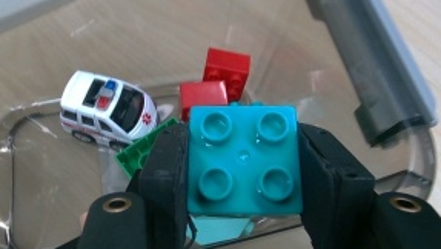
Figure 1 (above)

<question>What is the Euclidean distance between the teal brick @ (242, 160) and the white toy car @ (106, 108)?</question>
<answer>approx 14.0 centimeters</answer>
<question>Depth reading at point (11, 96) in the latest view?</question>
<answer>The camera is 25.1 centimeters from point (11, 96) in the latest view.</answer>
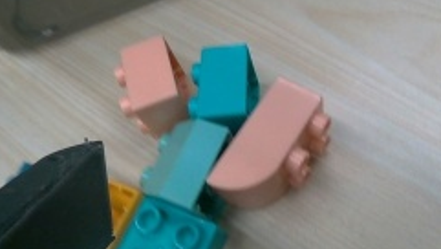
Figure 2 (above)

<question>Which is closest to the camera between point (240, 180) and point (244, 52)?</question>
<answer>Closer: point (240, 180)</answer>
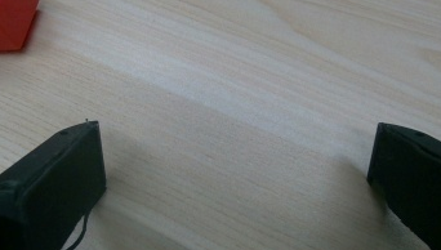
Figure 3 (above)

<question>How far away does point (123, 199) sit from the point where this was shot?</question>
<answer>Depth: 9.5 centimeters.</answer>
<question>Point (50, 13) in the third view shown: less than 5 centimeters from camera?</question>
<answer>no</answer>
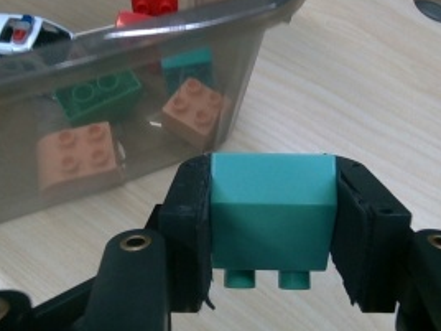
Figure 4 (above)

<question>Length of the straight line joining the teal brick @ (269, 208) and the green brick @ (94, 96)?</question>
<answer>I'd say 8.4 centimeters.</answer>
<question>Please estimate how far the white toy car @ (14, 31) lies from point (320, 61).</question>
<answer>Roughly 20.8 centimeters in a straight line.</answer>
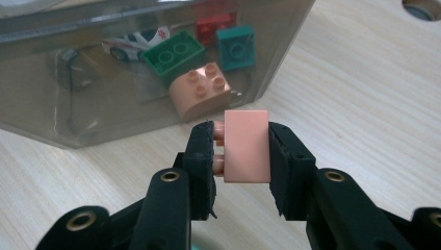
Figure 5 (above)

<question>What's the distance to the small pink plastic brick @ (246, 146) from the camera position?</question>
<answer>Its depth is about 9.7 centimeters.</answer>
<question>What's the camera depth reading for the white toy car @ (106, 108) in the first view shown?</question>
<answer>20.9 centimeters or so.</answer>
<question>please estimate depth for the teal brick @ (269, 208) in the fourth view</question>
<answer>Around 8.7 centimeters.</answer>
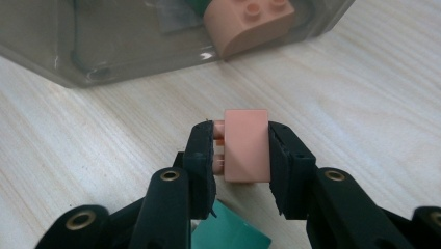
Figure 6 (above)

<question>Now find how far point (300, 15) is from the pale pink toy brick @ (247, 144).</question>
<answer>Approximately 11.0 centimeters.</answer>
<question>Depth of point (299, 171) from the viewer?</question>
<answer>It's roughly 7.1 centimeters from the lens.</answer>
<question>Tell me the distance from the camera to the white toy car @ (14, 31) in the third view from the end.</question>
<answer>It's roughly 21.8 centimeters from the lens.</answer>
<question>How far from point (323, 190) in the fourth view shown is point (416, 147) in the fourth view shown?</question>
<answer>Best guess: 19.2 centimeters.</answer>
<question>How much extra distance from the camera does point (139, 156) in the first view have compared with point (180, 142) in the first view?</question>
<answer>Point (139, 156) in the first view sits 12.9 centimeters further back.</answer>
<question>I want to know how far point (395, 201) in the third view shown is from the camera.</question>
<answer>Somewhere near 7.9 centimeters.</answer>
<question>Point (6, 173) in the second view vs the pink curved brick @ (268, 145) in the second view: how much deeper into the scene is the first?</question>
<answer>Roughly 6.1 centimeters.</answer>
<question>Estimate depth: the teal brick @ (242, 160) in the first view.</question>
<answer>9.5 centimeters or so.</answer>
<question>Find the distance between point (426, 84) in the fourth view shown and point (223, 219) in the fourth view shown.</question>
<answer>My estimate is 25.0 centimeters.</answer>
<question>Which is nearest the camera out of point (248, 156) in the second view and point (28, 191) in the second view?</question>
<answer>Point (28, 191) in the second view is nearer the lens.</answer>
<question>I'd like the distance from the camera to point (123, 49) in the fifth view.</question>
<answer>The depth is 10.0 centimeters.</answer>
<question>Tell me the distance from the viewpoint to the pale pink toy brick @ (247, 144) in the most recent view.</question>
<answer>That's 9.5 centimeters.</answer>
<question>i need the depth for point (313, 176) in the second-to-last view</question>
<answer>I'd say 7.2 centimeters.</answer>
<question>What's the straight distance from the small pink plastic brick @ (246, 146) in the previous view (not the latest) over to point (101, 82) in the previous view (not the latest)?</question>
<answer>My estimate is 8.2 centimeters.</answer>
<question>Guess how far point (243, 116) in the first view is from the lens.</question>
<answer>About 10.0 centimeters.</answer>
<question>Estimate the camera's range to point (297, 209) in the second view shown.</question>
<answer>Around 15.7 centimeters.</answer>
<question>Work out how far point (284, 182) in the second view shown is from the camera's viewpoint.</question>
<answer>The camera is 14.9 centimeters from point (284, 182) in the second view shown.</answer>
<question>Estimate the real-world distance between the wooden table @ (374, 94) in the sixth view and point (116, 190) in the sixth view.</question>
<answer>Straight line: 16.7 centimeters.</answer>
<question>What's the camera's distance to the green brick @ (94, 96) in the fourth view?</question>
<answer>About 13.5 centimeters.</answer>
